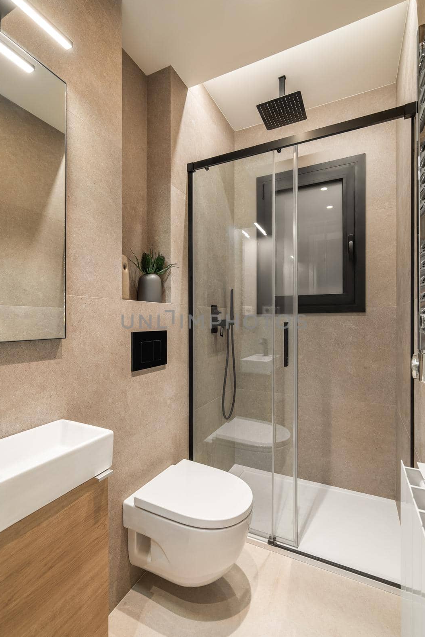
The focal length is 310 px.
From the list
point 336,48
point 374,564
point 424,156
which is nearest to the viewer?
point 424,156

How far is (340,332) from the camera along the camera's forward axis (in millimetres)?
2176

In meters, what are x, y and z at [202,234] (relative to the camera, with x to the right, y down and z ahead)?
(-0.06, -0.51, 1.90)

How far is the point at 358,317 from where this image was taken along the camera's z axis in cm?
213

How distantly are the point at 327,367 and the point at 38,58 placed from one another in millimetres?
2188

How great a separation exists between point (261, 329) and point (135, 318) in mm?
693

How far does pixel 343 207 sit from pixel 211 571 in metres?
2.21

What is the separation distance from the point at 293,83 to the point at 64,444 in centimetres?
249

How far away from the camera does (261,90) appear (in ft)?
7.10

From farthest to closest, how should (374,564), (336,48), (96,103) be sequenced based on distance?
(336,48) > (374,564) > (96,103)

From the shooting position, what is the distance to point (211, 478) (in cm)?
145

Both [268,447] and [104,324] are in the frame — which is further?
[268,447]

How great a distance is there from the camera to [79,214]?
3.85 ft

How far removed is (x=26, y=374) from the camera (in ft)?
3.22

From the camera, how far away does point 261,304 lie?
68.1 inches

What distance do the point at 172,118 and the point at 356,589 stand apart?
2512 mm

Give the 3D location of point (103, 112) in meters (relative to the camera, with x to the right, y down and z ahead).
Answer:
(-0.45, -0.85, 1.28)

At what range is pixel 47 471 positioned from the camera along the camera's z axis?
2.53ft

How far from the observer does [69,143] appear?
3.72ft

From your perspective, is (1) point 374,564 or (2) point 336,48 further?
(2) point 336,48

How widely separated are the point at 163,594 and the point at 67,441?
93 cm

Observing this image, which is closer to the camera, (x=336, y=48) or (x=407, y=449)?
(x=407, y=449)

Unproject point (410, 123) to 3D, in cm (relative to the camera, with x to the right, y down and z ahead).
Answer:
(95, -93, 150)
